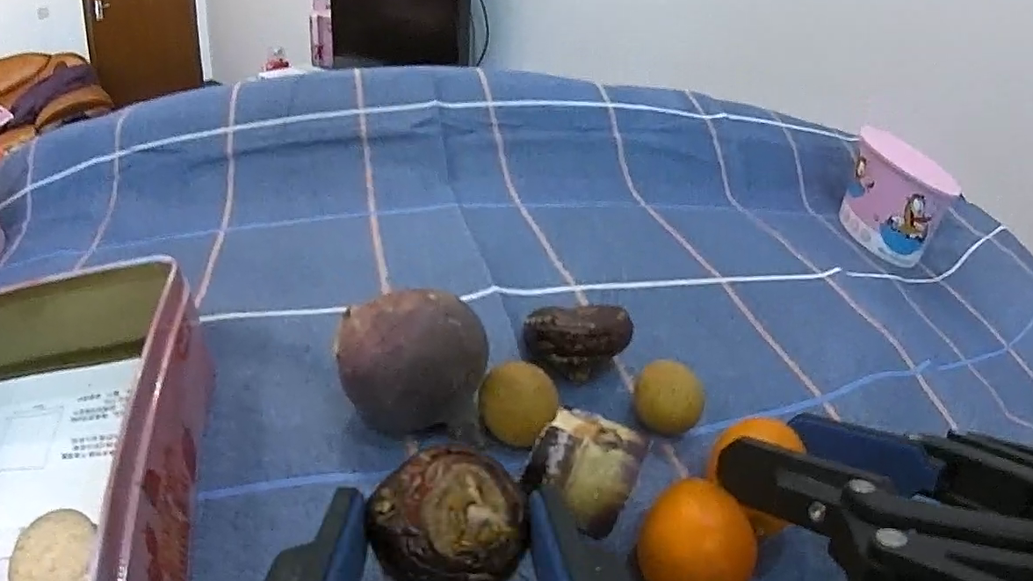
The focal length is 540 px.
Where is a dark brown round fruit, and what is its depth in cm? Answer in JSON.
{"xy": [444, 525], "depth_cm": 10.9}
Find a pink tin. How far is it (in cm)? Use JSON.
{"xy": [889, 184], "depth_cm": 28.5}
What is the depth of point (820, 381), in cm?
20.4
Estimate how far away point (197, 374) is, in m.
0.18
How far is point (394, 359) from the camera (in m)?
0.16
